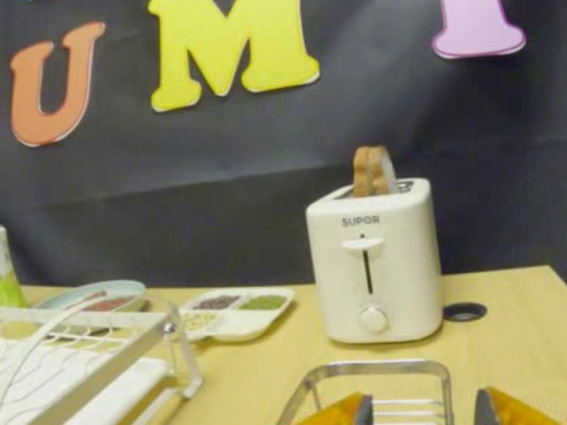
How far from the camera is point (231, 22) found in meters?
0.779

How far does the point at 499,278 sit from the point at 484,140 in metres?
0.285

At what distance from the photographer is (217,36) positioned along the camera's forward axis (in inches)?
31.12

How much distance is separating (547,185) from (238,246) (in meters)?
0.570

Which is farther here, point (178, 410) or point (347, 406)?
point (178, 410)

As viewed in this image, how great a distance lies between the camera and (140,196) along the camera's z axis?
2.852 ft

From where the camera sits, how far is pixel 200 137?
82.2cm

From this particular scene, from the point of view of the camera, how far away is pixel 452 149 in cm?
69.8

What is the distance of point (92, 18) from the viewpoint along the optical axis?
86.6cm

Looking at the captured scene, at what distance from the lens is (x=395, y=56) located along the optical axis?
2.309ft

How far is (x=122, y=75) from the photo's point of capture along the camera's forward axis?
0.856 meters

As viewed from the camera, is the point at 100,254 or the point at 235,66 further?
the point at 100,254

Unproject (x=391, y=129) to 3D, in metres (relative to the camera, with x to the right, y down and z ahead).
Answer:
(0.178, -0.164, 0.723)

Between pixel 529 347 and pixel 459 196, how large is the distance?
1.378ft

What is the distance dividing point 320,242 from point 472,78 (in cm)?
47.2

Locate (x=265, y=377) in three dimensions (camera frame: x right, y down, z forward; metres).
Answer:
(-0.026, 0.175, 0.391)

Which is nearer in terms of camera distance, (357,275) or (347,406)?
(347,406)

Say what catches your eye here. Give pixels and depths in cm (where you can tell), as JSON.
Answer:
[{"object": "white toaster", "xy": [375, 258], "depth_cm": 40.4}, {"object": "white wire dish rack", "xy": [17, 379]}]
